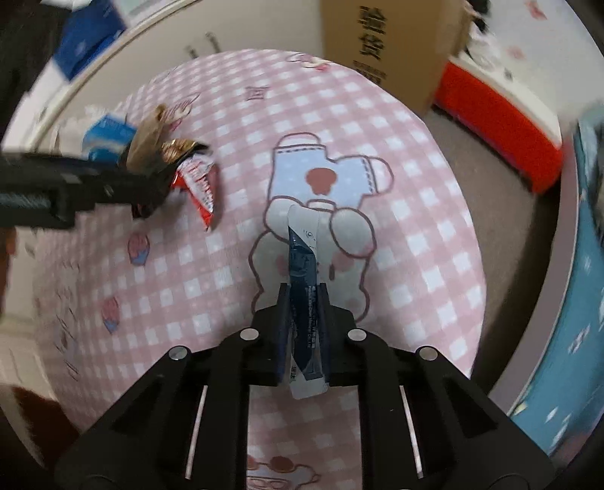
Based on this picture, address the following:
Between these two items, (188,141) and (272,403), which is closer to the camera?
(272,403)

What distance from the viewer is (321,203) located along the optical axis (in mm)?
146

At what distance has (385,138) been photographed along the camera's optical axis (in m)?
0.157

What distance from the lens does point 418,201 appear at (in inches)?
5.49

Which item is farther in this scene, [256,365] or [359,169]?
[359,169]

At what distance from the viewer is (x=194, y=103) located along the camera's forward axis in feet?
0.655

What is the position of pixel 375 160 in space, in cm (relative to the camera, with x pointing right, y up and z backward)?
(5.0, 5.1, -15.2)

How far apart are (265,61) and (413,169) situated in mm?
202

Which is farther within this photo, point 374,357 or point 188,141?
point 188,141

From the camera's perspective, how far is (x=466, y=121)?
34.35 inches

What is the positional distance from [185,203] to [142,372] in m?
0.139

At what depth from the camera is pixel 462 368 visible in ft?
0.333

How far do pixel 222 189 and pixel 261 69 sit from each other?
0.153 m

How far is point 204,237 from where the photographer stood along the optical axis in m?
0.149

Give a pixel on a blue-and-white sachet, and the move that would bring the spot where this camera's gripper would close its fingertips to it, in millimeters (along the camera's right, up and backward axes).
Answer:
(302, 260), offset (-2, 22, 8)

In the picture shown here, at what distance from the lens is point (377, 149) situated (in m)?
0.155

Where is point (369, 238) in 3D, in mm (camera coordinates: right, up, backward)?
(39, -4, -136)

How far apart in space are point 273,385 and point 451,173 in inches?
6.71
